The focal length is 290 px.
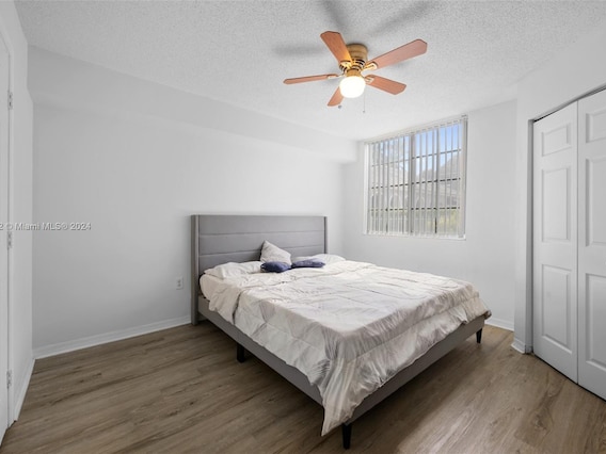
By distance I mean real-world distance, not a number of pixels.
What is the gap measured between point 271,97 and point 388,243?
2.84 metres

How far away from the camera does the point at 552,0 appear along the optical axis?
1.91 meters

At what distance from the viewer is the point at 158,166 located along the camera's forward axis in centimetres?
332

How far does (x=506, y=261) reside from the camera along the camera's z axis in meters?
3.50

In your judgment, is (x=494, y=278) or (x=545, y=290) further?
(x=494, y=278)

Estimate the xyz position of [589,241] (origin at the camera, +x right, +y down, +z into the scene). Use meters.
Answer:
(2.22, 0.11, 2.30)

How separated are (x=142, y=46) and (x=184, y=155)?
130 cm

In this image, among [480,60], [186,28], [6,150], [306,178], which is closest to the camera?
[6,150]

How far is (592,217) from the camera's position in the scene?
2.27 metres

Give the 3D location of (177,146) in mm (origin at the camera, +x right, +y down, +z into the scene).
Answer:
(-1530, -978, 3455)

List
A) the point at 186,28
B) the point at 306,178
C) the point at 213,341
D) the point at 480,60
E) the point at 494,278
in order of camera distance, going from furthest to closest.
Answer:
the point at 306,178, the point at 494,278, the point at 213,341, the point at 480,60, the point at 186,28

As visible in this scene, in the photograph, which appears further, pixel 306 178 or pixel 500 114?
pixel 306 178

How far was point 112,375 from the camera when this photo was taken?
2.36 metres

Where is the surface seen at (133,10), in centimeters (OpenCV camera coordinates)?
(-119, -152, 198)

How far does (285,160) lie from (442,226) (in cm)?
251

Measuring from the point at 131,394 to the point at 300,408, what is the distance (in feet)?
4.16

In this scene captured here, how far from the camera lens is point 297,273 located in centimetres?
345

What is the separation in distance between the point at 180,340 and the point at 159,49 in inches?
111

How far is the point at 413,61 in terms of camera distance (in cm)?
260

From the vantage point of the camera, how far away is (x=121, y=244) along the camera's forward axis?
10.1ft

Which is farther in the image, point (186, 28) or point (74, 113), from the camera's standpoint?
point (74, 113)

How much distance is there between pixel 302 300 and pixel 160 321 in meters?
1.96

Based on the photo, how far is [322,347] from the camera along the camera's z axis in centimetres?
178
